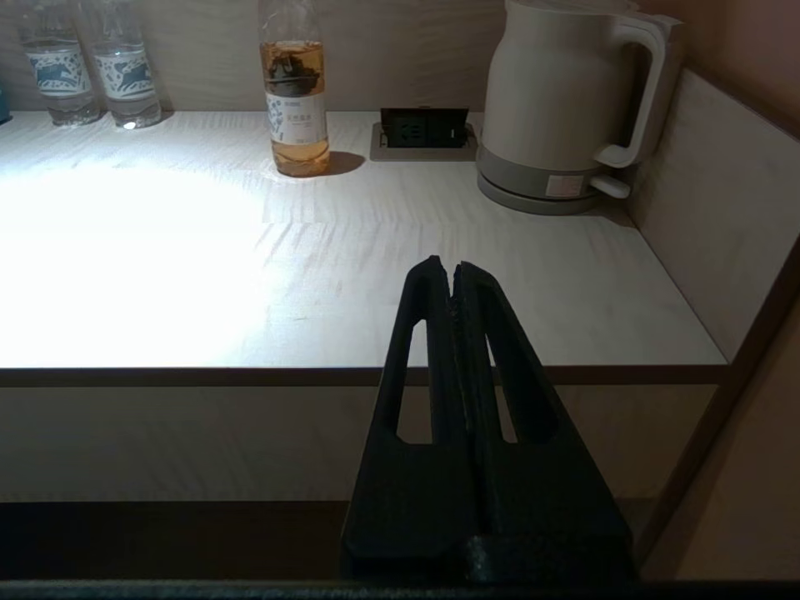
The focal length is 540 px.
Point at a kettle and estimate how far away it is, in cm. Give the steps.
Pixel: (552, 152)
Opposite edges: (487, 93), (663, 118)
Size in the image = sqrt((663 - 487)**2 + (118 - 93)**2) = 178 px
Physical size ~ 16.9 cm
Distance = focal length * physical size / size in the image = 540 * 16.9 / 178 = 51.3 cm
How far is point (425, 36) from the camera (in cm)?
72.9
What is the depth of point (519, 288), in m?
0.456
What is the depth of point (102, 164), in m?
0.637
